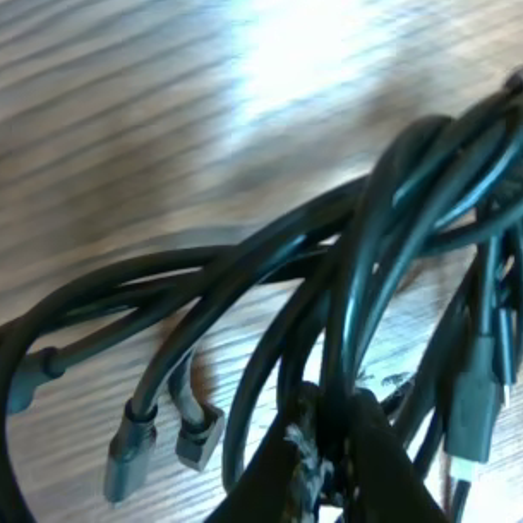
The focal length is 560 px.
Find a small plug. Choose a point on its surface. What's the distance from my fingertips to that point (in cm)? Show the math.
Where the fingertips would meet: pixel (337, 412), depth ≈ 9.5 cm
Small plug: pixel (198, 436), depth ≈ 17.9 cm
Forward = object depth − fingertip depth = 17.9 − 9.5 = 8.4 cm
Right of the fingertips ≈ -4.6 cm
Down from the fingertips ≈ 3.8 cm
Straight-line distance = √(forward² + right² + down²) = √(8.4² + (-4.6)² + 3.8²) = 10.3 cm
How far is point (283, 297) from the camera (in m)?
0.183
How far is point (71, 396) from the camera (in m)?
0.172
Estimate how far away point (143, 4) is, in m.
0.152
